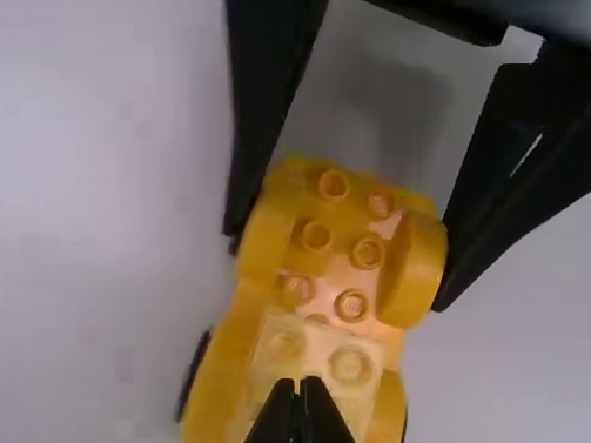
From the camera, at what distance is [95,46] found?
0.162 metres

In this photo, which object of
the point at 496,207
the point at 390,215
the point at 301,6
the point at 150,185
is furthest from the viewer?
the point at 150,185

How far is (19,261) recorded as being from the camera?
0.479ft

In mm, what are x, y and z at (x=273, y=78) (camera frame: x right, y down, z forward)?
(-5, -33, 106)

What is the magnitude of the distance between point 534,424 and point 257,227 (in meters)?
0.119

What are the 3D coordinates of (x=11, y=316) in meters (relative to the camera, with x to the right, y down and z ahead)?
(-0.090, 0.030, 0.143)

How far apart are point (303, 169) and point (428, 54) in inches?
3.09

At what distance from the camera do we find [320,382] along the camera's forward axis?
86 millimetres

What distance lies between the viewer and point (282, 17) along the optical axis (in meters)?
0.096

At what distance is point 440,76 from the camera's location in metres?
0.175

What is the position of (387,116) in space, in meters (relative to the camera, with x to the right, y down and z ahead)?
(0.033, -0.038, 0.169)

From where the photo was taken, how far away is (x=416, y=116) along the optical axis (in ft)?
0.560

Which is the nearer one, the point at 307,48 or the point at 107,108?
the point at 307,48

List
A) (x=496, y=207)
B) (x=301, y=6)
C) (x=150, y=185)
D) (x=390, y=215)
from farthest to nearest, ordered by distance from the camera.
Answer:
(x=150, y=185), (x=390, y=215), (x=496, y=207), (x=301, y=6)

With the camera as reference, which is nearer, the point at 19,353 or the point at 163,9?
the point at 19,353

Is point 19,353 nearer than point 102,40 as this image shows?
Yes

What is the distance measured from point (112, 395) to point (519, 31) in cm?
19.9

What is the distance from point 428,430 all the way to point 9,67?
18.8 cm

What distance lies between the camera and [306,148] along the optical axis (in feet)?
0.536

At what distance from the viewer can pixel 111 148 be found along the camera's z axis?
0.156m

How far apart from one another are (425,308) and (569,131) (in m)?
0.057

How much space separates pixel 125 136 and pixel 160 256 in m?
0.043

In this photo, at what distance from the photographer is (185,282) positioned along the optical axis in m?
0.151
